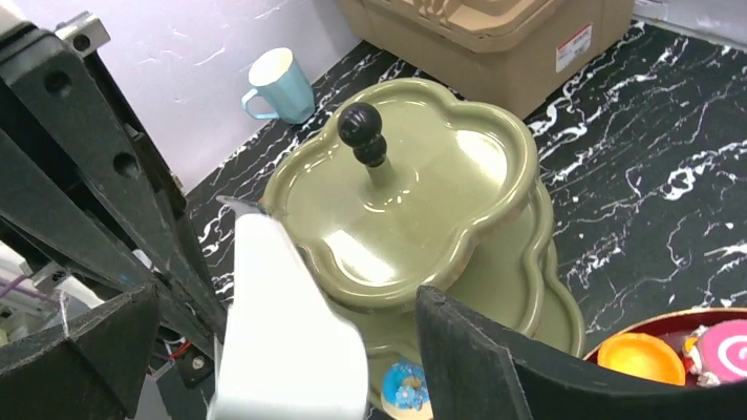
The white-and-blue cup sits 71.6 centimetres from the camera.
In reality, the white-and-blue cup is 10.9 centimetres wide.
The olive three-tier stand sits 32.4 centimetres from the camera.
